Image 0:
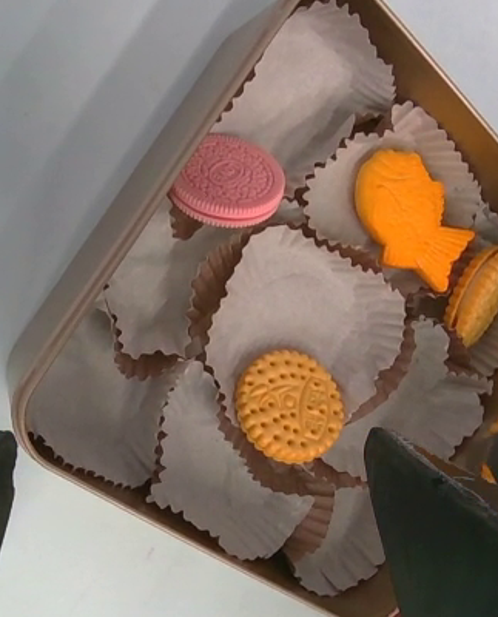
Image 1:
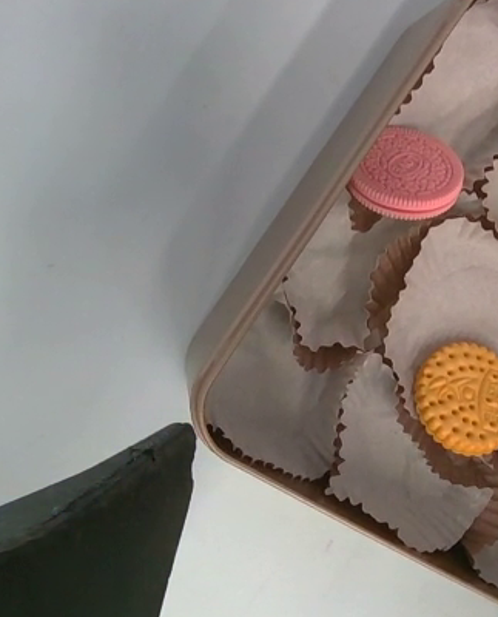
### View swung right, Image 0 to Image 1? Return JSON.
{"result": "no"}

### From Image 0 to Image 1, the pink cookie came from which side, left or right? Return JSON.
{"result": "left"}

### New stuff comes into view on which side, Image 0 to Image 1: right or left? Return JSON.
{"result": "left"}

